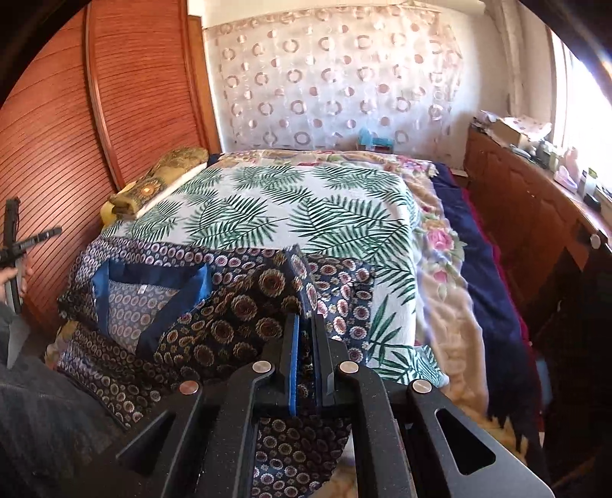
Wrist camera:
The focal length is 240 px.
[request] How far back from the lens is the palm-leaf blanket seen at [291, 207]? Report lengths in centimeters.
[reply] 38.2 cm
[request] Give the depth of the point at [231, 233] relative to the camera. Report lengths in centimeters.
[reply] 33.9 cm
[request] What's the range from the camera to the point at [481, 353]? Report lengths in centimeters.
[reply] 40.4 cm
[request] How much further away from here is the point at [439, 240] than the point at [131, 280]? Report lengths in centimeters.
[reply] 44.3 cm
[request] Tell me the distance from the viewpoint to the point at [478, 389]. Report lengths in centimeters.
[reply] 35.4 cm
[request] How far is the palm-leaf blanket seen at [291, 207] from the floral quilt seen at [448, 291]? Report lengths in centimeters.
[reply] 47.0 cm
